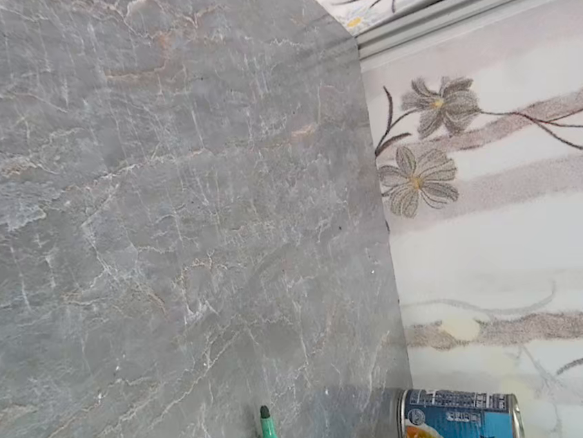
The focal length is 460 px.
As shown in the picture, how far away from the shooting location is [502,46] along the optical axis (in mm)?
730

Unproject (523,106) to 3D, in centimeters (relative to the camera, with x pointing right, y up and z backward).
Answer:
(29.0, 14.0, -72.0)

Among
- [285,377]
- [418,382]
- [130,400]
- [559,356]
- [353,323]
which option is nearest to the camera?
[130,400]

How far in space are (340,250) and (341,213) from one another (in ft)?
0.144

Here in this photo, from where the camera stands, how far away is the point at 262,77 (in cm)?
41.0

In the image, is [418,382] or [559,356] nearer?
[559,356]

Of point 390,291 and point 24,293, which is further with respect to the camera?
point 390,291

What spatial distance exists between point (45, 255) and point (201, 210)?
0.126 meters

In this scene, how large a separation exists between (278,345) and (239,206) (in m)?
0.103

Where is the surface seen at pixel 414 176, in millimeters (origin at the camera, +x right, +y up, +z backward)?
(170, 60, -773)

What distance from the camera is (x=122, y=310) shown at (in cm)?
22.1

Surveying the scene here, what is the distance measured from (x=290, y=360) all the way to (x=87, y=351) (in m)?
0.206

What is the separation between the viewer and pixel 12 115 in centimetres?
17.7

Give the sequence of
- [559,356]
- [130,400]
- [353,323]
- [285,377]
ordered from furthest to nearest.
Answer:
[559,356]
[353,323]
[285,377]
[130,400]

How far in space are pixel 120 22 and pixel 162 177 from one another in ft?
0.288

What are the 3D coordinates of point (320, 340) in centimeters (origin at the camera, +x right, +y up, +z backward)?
(2.0, -10.1, -43.4)

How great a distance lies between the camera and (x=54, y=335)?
0.596 ft

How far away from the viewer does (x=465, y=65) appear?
748mm

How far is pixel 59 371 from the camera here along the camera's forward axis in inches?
7.16

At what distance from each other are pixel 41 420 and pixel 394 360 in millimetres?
501

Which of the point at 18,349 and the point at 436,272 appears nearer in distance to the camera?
the point at 18,349

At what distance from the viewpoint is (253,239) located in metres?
0.353

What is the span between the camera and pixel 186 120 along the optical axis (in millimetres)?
297
